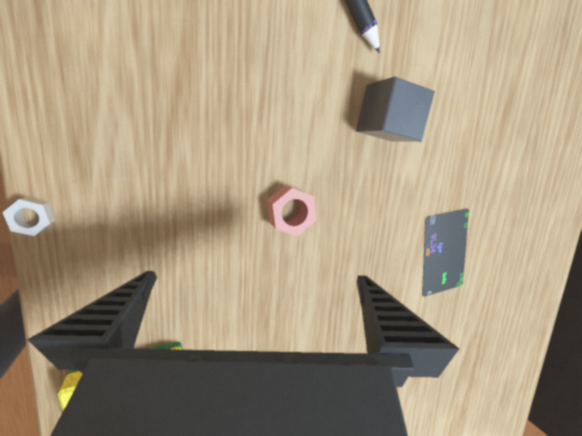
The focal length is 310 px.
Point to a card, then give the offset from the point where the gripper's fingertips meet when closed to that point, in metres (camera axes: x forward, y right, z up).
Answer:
(444, 251), offset (0.152, 0.171, -0.004)

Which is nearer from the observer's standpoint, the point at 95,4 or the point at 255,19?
the point at 95,4

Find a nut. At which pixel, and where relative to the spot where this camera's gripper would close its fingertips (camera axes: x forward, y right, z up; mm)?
(302, 216), offset (81, 26, 31)

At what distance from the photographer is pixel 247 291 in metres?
0.246

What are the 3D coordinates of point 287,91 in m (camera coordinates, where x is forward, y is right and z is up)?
(0.220, -0.002, 0.091)

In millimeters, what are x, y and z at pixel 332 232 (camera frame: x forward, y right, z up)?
(260, 35, -12)

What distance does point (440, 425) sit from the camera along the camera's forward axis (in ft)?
1.230

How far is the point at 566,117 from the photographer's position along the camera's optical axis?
32.3cm

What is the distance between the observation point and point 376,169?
10.23 inches

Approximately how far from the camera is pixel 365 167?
25.6 centimetres

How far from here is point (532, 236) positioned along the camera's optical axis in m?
0.350

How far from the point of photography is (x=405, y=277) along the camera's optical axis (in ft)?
0.981

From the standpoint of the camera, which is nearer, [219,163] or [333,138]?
[219,163]

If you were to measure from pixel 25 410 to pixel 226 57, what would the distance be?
1.326 m

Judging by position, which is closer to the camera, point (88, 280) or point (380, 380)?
point (380, 380)

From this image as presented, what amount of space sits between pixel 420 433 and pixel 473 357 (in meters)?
0.111

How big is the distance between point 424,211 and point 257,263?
164mm

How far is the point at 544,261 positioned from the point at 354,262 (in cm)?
26.5

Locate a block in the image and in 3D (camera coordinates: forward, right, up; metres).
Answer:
[395,110], at (0.211, 0.072, 0.074)

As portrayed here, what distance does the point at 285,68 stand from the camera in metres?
0.216
